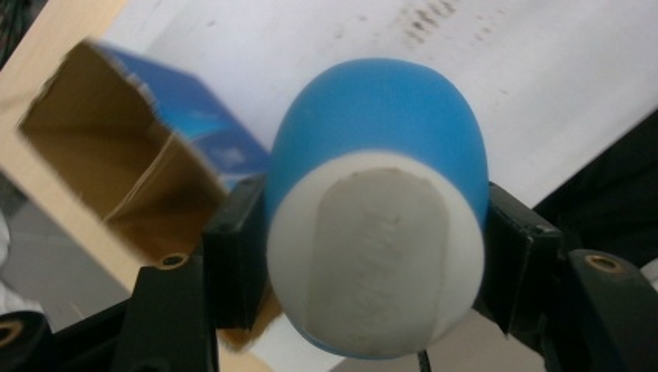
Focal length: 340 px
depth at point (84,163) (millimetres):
291
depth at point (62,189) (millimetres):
456
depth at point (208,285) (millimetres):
72
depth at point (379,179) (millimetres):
66
